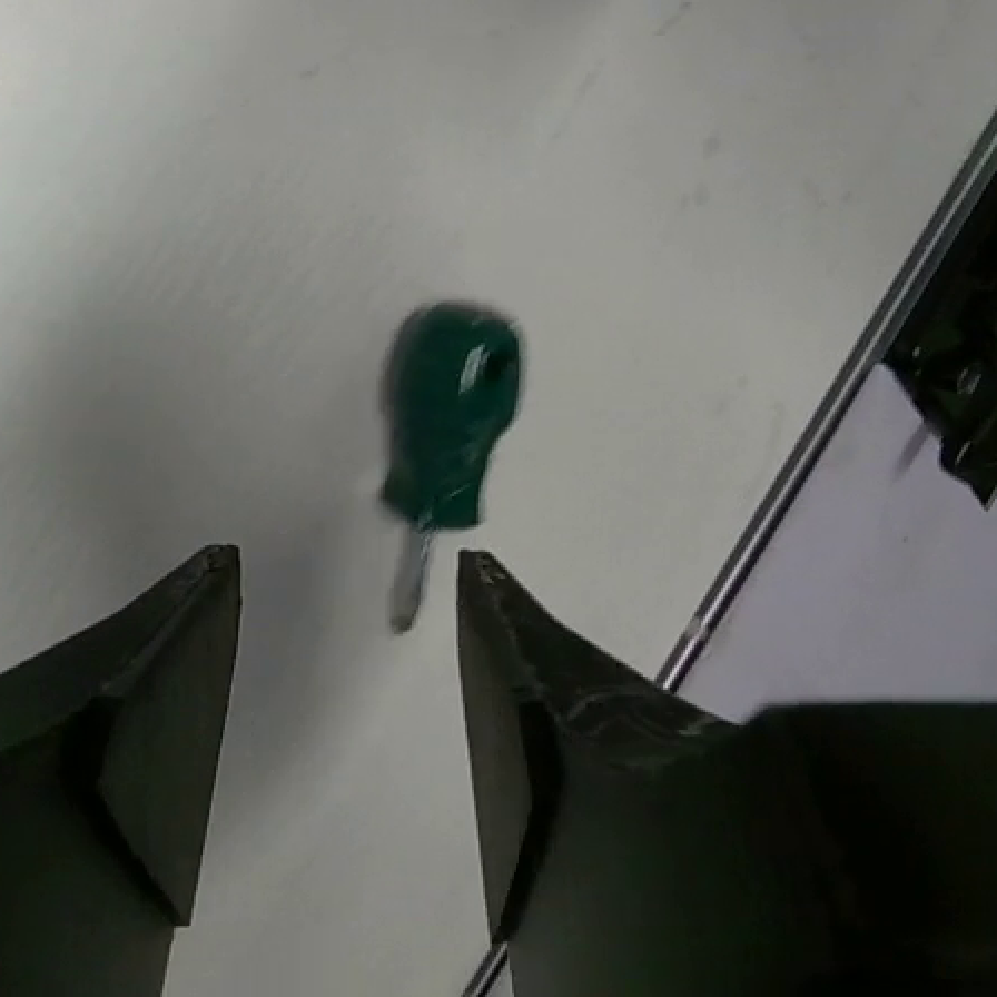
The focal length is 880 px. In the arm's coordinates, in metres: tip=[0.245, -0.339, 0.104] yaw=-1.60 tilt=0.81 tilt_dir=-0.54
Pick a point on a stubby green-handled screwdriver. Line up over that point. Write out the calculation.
Stubby green-handled screwdriver: pixel (455, 361)
Where the gripper would land: (202, 474)
Gap right in the image ≈ 0.057 m
Gap up in the image ≈ 0.029 m
Image right, in the arm's axes = (cos(yaw), sin(yaw)) = (cos(-1.60), sin(-1.60)) = (-0.029, -1.000)
Image up, in the arm's axes = (-sin(yaw), cos(yaw)) = (1.000, -0.029)
Move = gap right × image right + gap up × image up = 0.057 × (-0.029, -1.000) + 0.029 × (1.000, -0.029) = (0.027, -0.058) m
Goal = tip + move = (0.245, -0.339) + (0.027, -0.058) = (0.272, -0.397) m
Length of the move = √(0.027² + (-0.058)²) = 0.064 m
Lined up before the move (within 0.02 m)? 0.064 ≥ 0.02, so no
